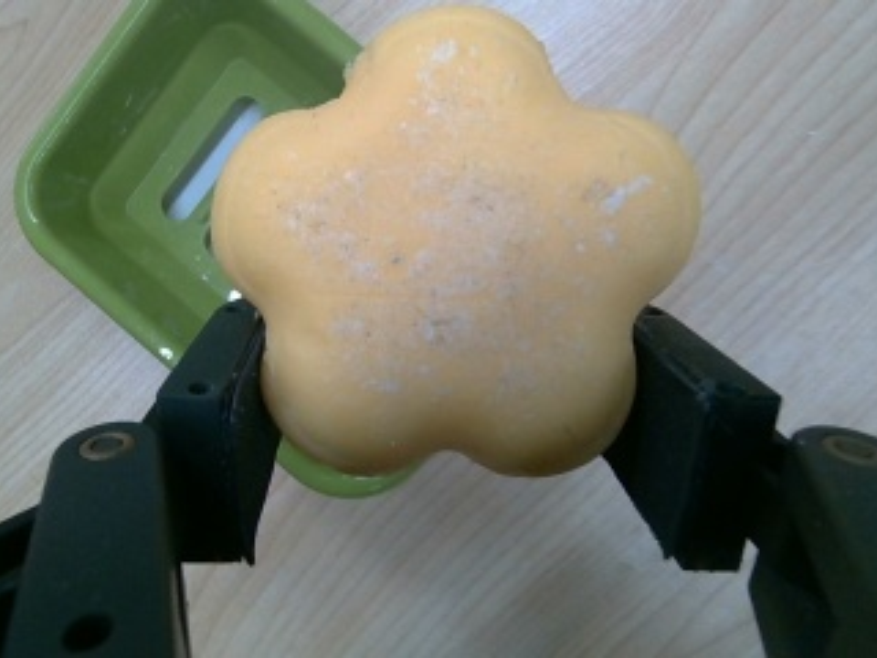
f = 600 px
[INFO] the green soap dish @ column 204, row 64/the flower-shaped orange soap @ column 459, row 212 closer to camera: flower-shaped orange soap
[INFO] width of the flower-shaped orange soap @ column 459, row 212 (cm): 6.0
